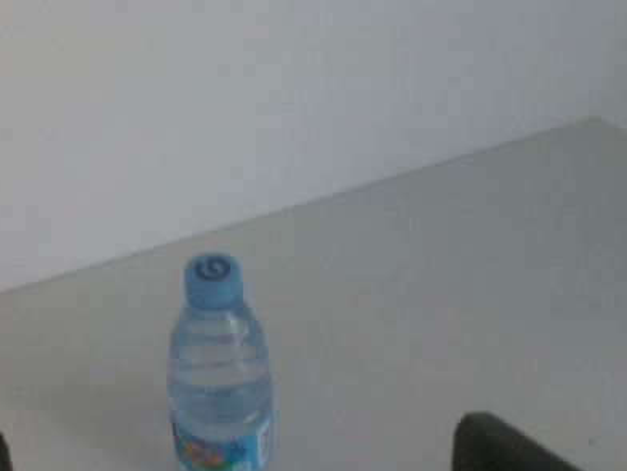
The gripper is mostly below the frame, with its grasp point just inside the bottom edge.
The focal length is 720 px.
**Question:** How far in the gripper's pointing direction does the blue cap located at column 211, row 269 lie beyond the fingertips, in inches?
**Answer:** roughly 10.8 inches

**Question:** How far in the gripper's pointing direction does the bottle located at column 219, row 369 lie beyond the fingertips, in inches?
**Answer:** roughly 10.7 inches

